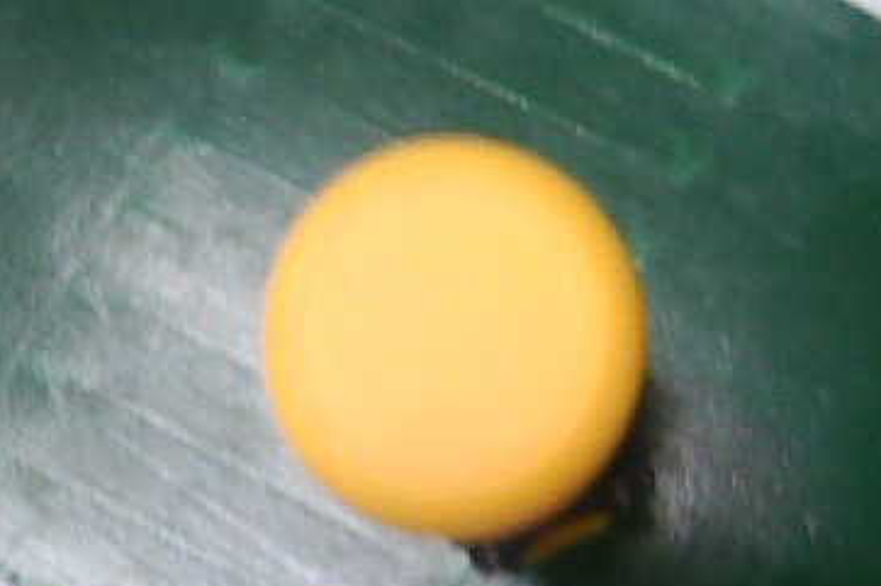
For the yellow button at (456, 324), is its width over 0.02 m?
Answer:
yes
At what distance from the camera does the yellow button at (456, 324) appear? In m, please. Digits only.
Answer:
0.117
